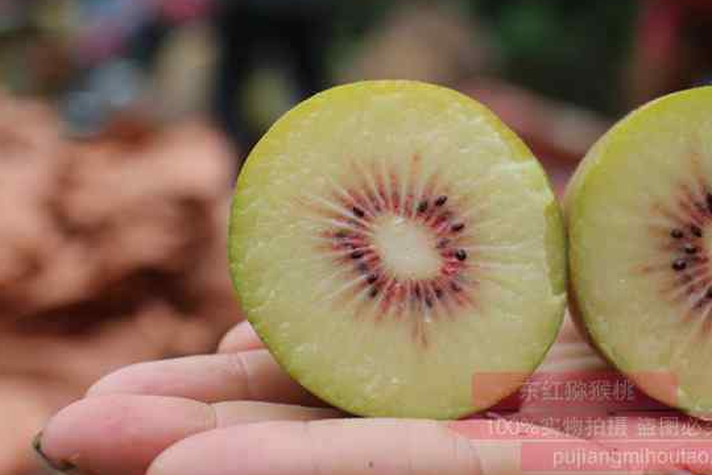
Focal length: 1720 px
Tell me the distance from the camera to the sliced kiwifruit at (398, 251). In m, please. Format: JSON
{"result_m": 0.248}

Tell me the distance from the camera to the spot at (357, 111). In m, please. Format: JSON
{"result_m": 0.244}

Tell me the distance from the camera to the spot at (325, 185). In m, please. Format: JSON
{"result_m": 0.243}

